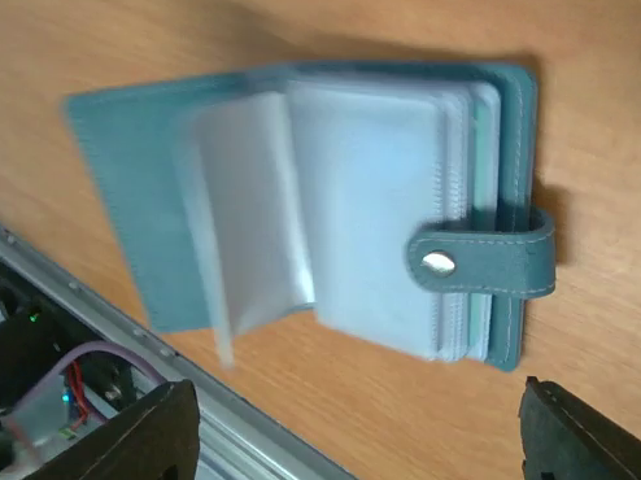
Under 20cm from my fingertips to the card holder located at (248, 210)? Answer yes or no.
Yes.
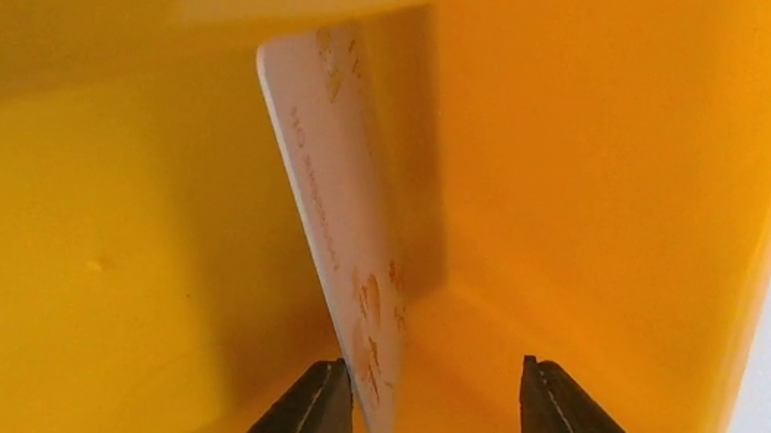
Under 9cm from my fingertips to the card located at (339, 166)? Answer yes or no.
Yes.
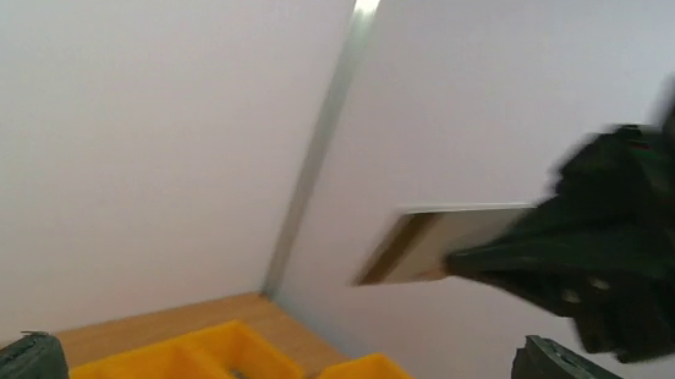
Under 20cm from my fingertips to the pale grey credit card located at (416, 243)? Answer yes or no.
Yes.
